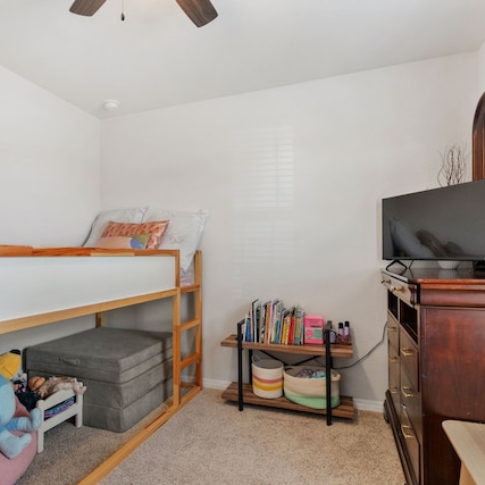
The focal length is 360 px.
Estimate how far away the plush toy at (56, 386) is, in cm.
205.9
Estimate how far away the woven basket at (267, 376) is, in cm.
233.0
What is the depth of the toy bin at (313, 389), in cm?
222.7
